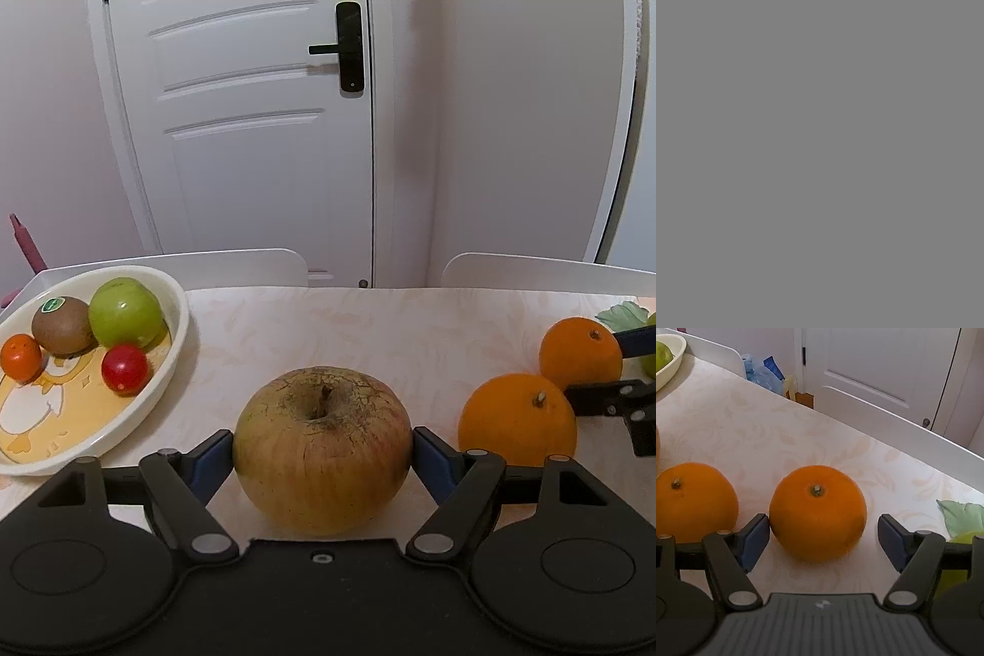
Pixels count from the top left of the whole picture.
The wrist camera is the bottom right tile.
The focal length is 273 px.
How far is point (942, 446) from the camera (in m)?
0.19
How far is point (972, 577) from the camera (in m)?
0.06
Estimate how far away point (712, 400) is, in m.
0.28
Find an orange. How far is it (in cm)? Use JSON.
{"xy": [818, 513], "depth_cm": 13.6}
